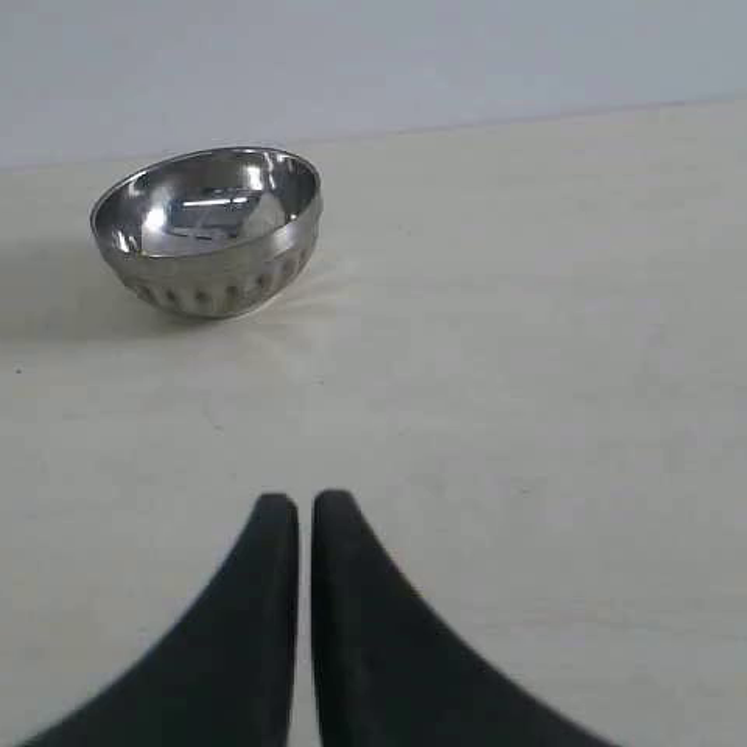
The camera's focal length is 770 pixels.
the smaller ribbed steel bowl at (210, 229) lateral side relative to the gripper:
left
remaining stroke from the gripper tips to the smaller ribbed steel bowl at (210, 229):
374mm
